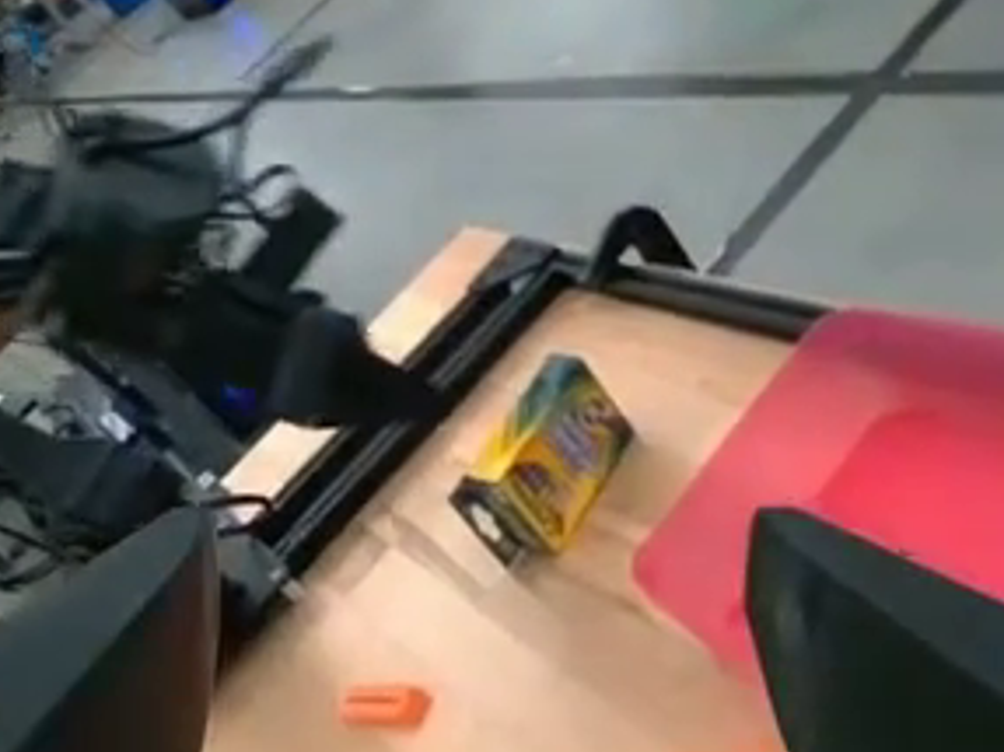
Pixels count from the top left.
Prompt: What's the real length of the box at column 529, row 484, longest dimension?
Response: about 11.8 centimetres

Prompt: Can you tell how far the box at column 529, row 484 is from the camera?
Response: about 66.0 centimetres

